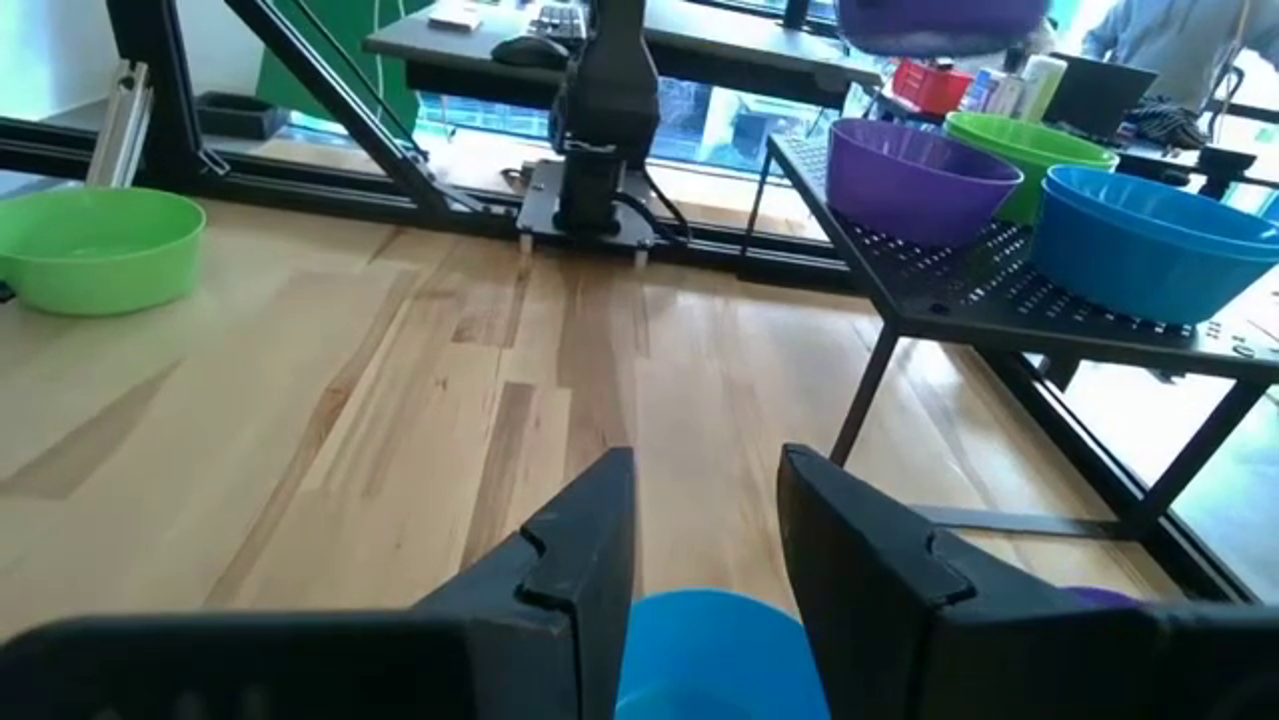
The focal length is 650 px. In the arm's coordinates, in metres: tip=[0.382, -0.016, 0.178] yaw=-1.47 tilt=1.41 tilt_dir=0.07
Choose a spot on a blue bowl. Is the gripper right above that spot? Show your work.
Blue bowl: pixel (1162, 273)
Going straight down, the gripper lands: below the image
Error right in the image ≈ 0.251 m
Error up in the image ≈ 0.218 m
Image right, in the arm's axes = (cos(yaw), sin(yaw)) = (cos(-1.47), sin(-1.47)) = (0.101, -0.995)
Image up, in the arm's axes = (-sin(yaw), cos(yaw)) = (0.995, 0.101)
Move = error right × image right + error up × image up = 0.251 × (0.101, -0.995) + 0.218 × (0.995, 0.101) = (0.242, -0.228) m
New position = tip + move = (0.382, -0.016) + (0.242, -0.228) = (0.624, -0.244) m
Distance to move = √(0.242² + (-0.228)²) = 0.332 m
Lined up (within 0.02 m)? 0.332 ≥ 0.02, so no
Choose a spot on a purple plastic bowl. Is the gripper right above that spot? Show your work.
Purple plastic bowl: pixel (916, 187)
Going straight down, the gripper lands: below the image
Error right in the image ≈ 0.140 m
Error up in the image ≈ 0.279 m
Image right, in the arm's axes = (cos(yaw), sin(yaw)) = (cos(-1.47), sin(-1.47)) = (0.101, -0.995)
Image up, in the arm's axes = (-sin(yaw), cos(yaw)) = (0.995, 0.101)
Move = error right × image right + error up × image up = 0.140 × (0.101, -0.995) + 0.279 × (0.995, 0.101) = (0.292, -0.111) m
New position = tip + move = (0.382, -0.016) + (0.292, -0.111) = (0.674, -0.127) m
Distance to move = √(0.292² + (-0.111)²) = 0.312 m
Lined up (within 0.02 m)? 0.312 ≥ 0.02, so no
